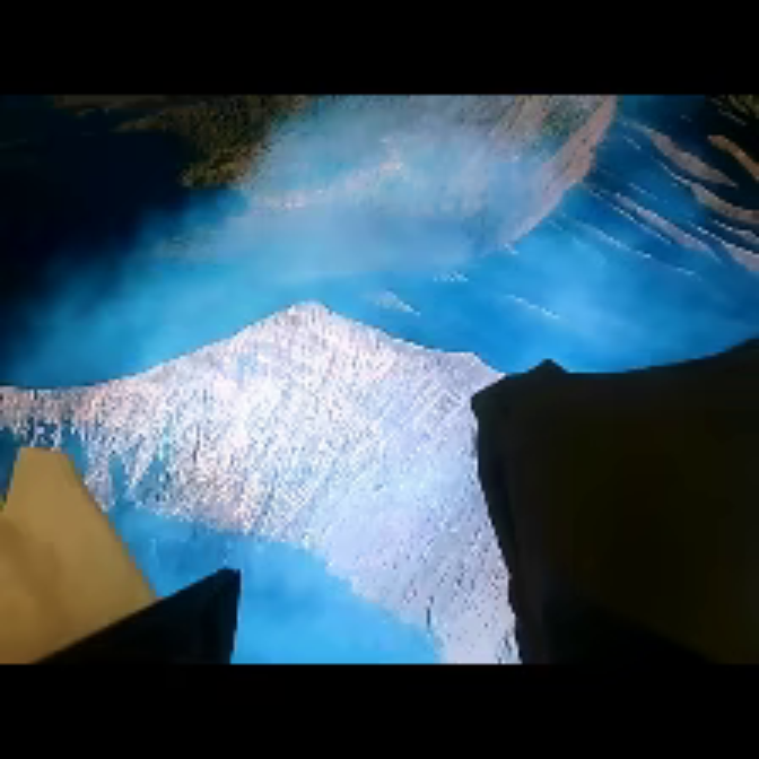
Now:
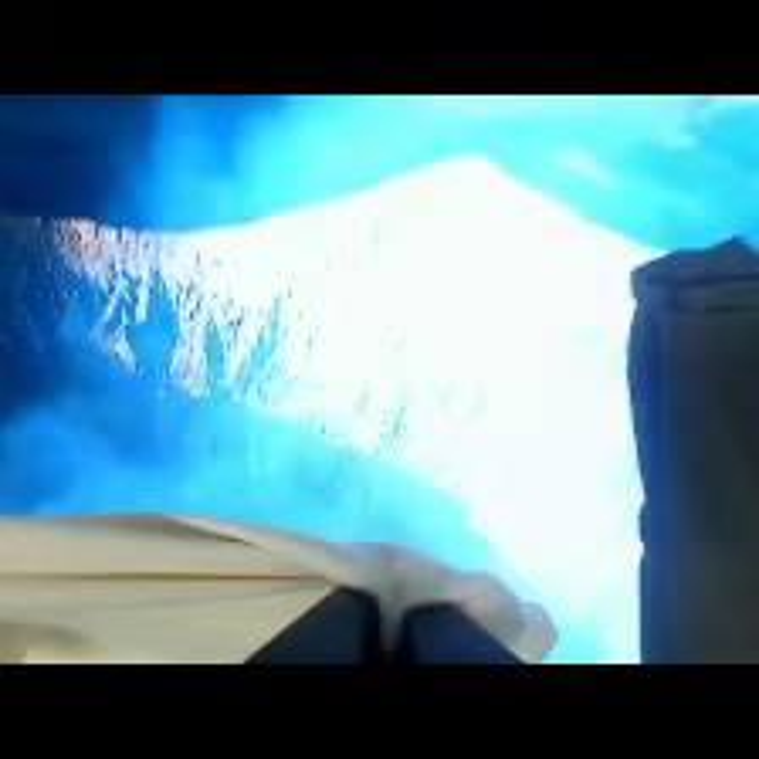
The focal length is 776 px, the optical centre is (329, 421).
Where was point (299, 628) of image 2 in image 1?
on the gripper
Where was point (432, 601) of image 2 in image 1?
on the gripper
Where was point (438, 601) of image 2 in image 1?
on the gripper
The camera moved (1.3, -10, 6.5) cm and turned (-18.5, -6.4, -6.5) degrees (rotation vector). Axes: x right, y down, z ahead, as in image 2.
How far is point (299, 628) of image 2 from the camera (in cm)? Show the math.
Same point in image 1: it moves with the camera, so can't triangulate
Depth by eye: about 12.7 cm
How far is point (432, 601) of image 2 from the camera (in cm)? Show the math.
Same point in image 1: it moves with the camera, so can't triangulate
Depth by eye: about 14.2 cm
